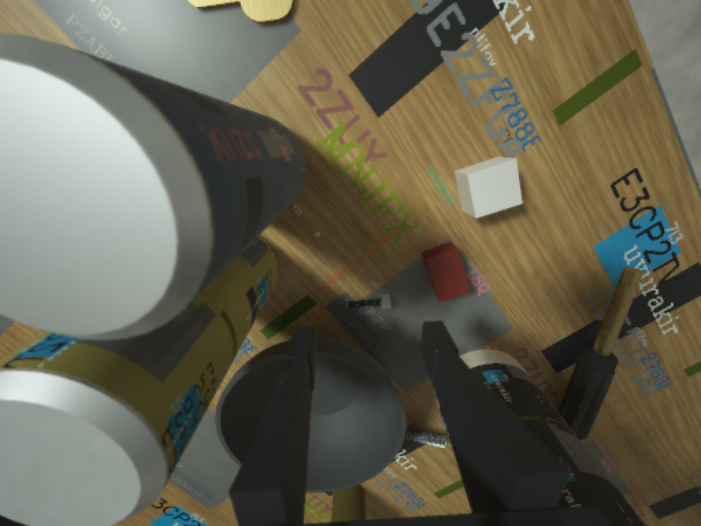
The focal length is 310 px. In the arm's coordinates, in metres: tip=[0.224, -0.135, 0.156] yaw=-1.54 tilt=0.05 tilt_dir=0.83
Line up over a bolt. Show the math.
Bolt: at (371, 302)
Going straight down, the gripper lands at: (363, 281)
Error right in the picture ≈ 0.005 m
Error up in the picture ≈ -0.012 m
Picture right, in the arm's axes = (cos(yaw), sin(yaw)) = (cos(-1.54), sin(-1.54)) = (0.031, -1.000)
Picture up, in the arm's axes = (-sin(yaw), cos(yaw)) = (1.000, 0.031)
Move = error right * picture right + error up * picture up = 0.005 * (0.031, -1.000) + (-0.012) * (1.000, 0.031) = (-0.012, -0.005) m
New position = tip + move = (0.224, -0.135) + (-0.012, -0.005) = (0.212, -0.140) m
Length of the move = sqrt((-0.012)^2 + (-0.005)^2) = 0.013 m
Lined up to begin with (within 0.02 m)? 0.013 < 0.02, so yes
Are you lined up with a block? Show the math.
Block: at (445, 271)
Going straight down, the gripper lands at: (363, 281)
Error right in the picture ≈ 0.049 m
Error up in the picture ≈ 0.010 m
Picture right, in the arm's axes = (cos(yaw), sin(yaw)) = (cos(-1.54), sin(-1.54)) = (0.031, -1.000)
Picture up, in the arm's axes = (-sin(yaw), cos(yaw)) = (1.000, 0.031)
Move = error right * picture right + error up * picture up = 0.049 * (0.031, -1.000) + 0.010 * (1.000, 0.031) = (0.012, -0.049) m
New position = tip + move = (0.224, -0.135) + (0.012, -0.049) = (0.236, -0.184) m
Length of the move = sqrt(0.012^2 + (-0.049)^2) = 0.050 m
Lined up (within 0.02 m)? 0.050 >= 0.02, so no
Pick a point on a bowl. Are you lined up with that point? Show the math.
Bowl: at (340, 412)
Going straight down, the gripper lands at: (363, 281)
Error right in the picture ≈ -0.019 m
Error up in the picture ≈ -0.108 m
Picture right, in the arm's axes = (cos(yaw), sin(yaw)) = (cos(-1.54), sin(-1.54)) = (0.031, -1.000)
Picture up, in the arm's axes = (-sin(yaw), cos(yaw)) = (1.000, 0.031)
Move = error right * picture right + error up * picture up = -0.019 * (0.031, -1.000) + (-0.108) * (1.000, 0.031) = (-0.109, 0.016) m
New position = tip + move = (0.224, -0.135) + (-0.109, 0.016) = (0.115, -0.119) m
Length of the move = sqrt((-0.109)^2 + 0.016^2) = 0.110 m
Lined up (within 0.02 m)? 0.110 >= 0.02, so no
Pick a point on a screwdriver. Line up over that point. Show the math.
Screwdriver: at (598, 360)
Going straight down, the gripper lands at: (363, 281)
Error right in the picture ≈ 0.155 m
Error up in the picture ≈ -0.056 m
Picture right, in the arm's axes = (cos(yaw), sin(yaw)) = (cos(-1.54), sin(-1.54)) = (0.031, -1.000)
Picture up, in the arm's axes = (-sin(yaw), cos(yaw)) = (1.000, 0.031)
Move = error right * picture right + error up * picture up = 0.155 * (0.031, -1.000) + (-0.056) * (1.000, 0.031) = (-0.051, -0.157) m
New position = tip + move = (0.224, -0.135) + (-0.051, -0.157) = (0.173, -0.292) m
Length of the move = sqrt((-0.051)^2 + (-0.157)^2) = 0.165 m
Lined up to begin with (within 0.02 m)? 0.165 >= 0.02, so no
